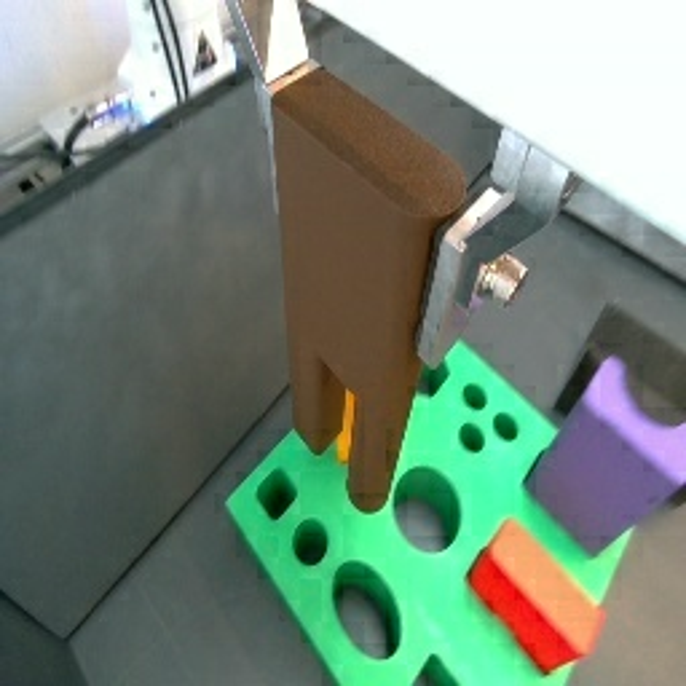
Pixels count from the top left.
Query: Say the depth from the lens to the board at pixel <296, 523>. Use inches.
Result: The depth is 12.5 inches.
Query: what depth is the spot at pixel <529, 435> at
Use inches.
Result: The depth is 13.9 inches.
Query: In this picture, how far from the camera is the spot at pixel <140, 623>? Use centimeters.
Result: Around 32.9 centimeters.
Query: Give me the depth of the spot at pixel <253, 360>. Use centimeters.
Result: I'd estimate 40.3 centimeters.
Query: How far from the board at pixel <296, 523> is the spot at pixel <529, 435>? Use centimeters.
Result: Somewhere around 20.1 centimeters.
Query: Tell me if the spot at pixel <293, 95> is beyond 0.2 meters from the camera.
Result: No
